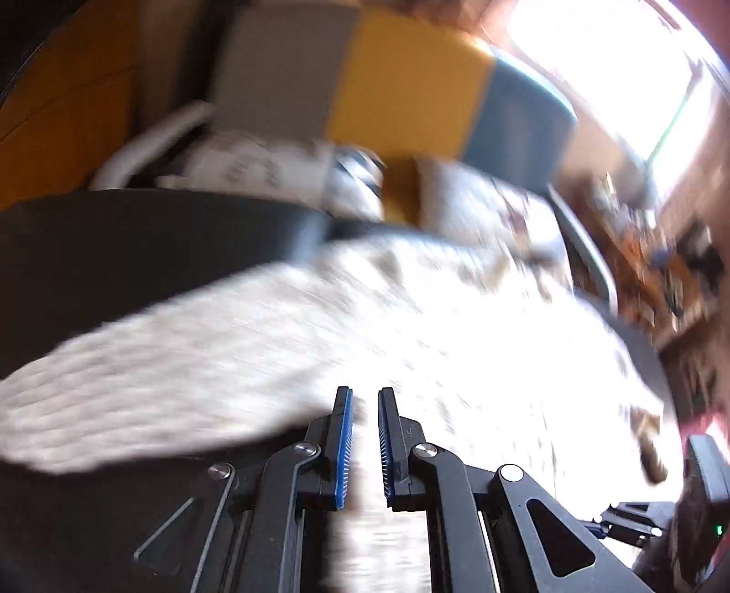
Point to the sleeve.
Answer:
(160,388)

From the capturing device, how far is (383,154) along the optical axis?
0.685 m

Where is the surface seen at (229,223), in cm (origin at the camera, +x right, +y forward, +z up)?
(-14.5, 26.4, 10.2)

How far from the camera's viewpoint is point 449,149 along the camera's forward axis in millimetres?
643

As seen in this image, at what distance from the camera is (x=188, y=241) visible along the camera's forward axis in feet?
0.779

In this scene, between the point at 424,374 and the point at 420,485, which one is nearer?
the point at 420,485

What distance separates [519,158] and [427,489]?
962 millimetres

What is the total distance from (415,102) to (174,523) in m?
0.815

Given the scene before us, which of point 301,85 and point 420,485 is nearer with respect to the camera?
point 420,485

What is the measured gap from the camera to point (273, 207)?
11.52 inches

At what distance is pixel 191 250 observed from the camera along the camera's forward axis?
23.2 centimetres

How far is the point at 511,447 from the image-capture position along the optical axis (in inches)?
6.31

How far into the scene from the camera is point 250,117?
1.886ft

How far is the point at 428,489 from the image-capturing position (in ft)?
0.210

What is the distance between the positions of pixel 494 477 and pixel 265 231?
0.278 meters

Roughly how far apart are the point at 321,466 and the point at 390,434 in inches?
1.02

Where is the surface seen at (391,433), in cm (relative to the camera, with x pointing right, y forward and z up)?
(0.9, 8.7, -3.8)

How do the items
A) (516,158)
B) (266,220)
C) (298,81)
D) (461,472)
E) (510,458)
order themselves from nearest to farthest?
(461,472), (510,458), (266,220), (298,81), (516,158)
